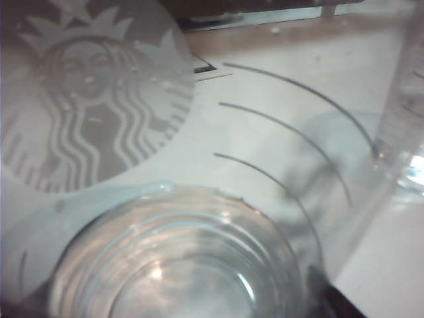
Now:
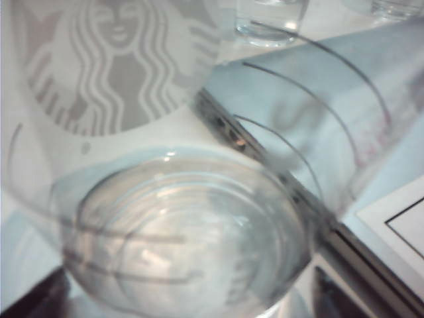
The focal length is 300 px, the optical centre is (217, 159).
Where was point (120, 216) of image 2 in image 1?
moved
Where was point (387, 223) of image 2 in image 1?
out of view
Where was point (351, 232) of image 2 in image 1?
out of view
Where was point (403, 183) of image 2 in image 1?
out of view
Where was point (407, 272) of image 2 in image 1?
out of view
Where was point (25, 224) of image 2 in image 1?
out of view
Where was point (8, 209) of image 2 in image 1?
out of view
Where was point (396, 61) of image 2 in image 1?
out of view
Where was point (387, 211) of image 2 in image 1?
out of view
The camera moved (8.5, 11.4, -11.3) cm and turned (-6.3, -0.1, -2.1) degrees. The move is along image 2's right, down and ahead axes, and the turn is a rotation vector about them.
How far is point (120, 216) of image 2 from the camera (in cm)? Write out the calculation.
Same point in image 1: it moved, so can't triangulate
Depth by eye ≈ 13.3 cm
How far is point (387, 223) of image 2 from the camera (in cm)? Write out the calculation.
Same point in image 1: out of view, so can't triangulate
Depth by eye ≈ 11.6 cm
